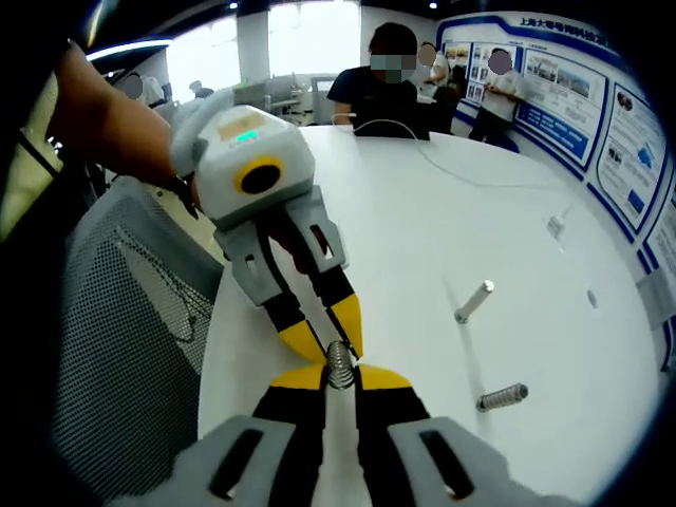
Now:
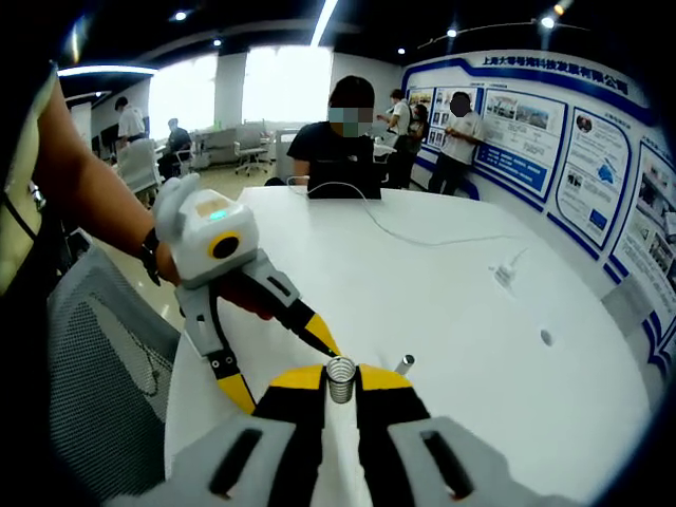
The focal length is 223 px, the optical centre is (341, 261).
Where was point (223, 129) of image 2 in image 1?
[251, 85]
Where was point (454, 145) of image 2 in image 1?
[494, 101]
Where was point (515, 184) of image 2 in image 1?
[557, 148]
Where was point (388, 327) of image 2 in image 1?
[453, 259]
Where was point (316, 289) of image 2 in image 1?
[376, 217]
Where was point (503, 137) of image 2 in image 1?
[544, 99]
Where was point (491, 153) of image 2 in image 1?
[532, 113]
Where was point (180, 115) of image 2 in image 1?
[202, 77]
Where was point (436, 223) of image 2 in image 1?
[487, 168]
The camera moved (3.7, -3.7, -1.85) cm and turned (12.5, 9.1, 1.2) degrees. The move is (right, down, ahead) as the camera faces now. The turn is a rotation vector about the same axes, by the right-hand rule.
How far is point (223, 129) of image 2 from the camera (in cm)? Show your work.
Match in image 1: (251, 85)
Lens distortion: too large to triangulate
Depth by eye: about 341.7 cm
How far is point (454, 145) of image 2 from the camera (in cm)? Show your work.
Match in image 1: (494, 101)
Lens distortion: too large to triangulate
Depth by eye: about 208.0 cm
